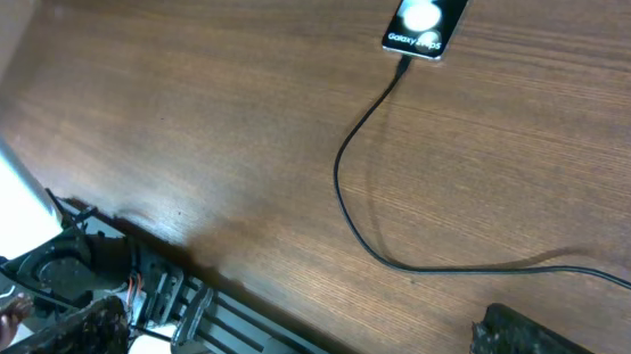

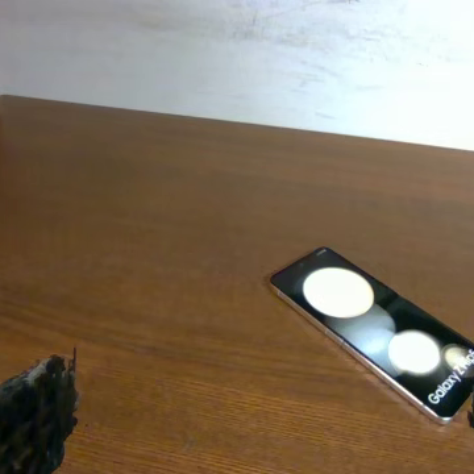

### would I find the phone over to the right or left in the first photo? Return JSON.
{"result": "right"}

